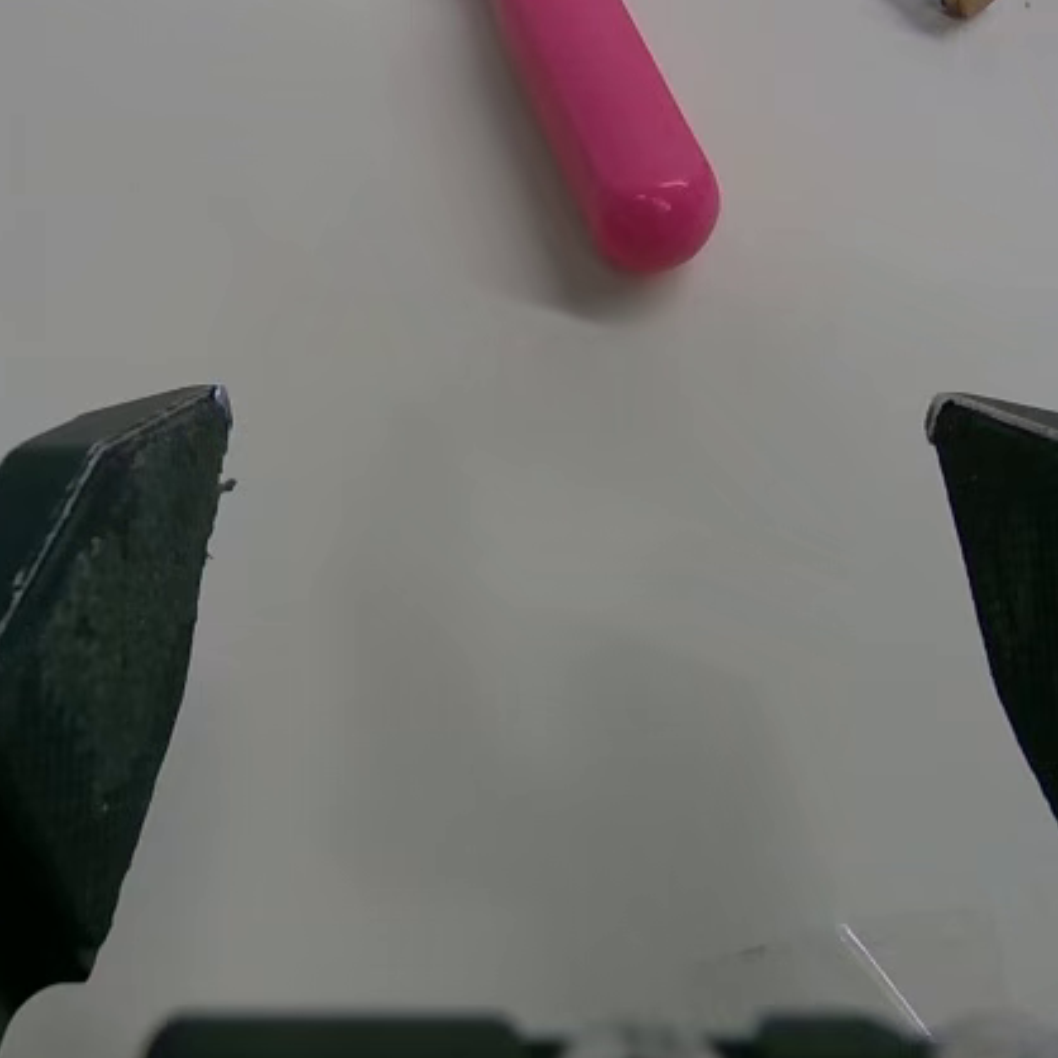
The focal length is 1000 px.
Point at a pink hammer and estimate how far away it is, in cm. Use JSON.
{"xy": [636, 168], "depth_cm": 15.3}
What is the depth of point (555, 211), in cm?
17.1
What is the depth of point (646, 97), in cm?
15.8
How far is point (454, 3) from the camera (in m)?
0.19
